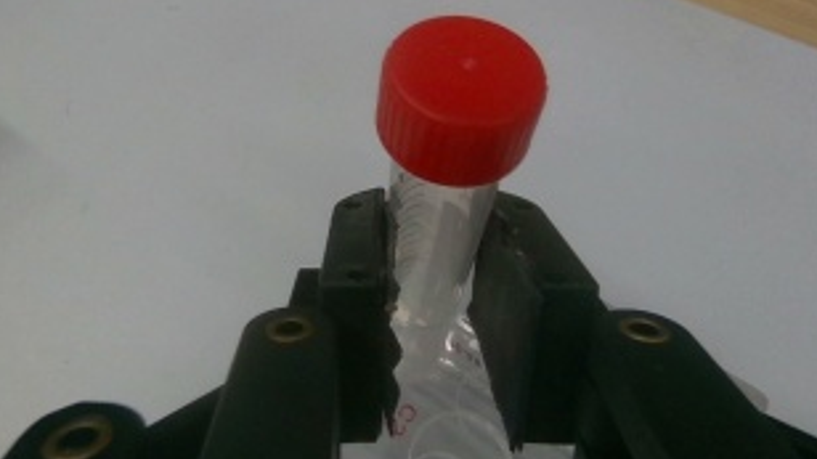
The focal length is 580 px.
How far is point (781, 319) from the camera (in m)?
0.186
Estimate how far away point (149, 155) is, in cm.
22.4
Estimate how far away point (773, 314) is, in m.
0.187
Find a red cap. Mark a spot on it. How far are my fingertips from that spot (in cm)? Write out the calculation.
Where the fingertips would meet: pixel (421, 242), depth ≈ 11.2 cm
Red cap: pixel (460, 99), depth ≈ 5.7 cm
Ahead = object depth - fingertip depth = 5.7 - 11.2 = -5.5 cm
Right of the fingertips ≈ -0.1 cm
Down from the fingertips ≈ -1.7 cm
Straight-line distance = √(ahead² + right² + down²) = √((-5.5)² + (-0.1)² + (-1.7)²) = 5.8 cm
